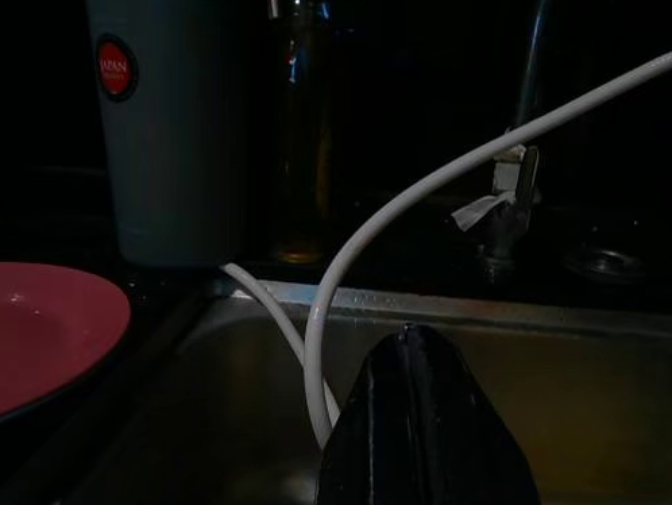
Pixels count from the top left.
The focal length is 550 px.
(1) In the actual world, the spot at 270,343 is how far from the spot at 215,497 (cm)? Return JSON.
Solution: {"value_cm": 13.6}
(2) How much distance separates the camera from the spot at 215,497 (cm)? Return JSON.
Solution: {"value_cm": 45.3}
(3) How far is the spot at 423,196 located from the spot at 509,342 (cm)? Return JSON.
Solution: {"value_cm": 17.0}
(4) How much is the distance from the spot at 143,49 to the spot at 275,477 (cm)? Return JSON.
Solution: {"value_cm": 36.9}
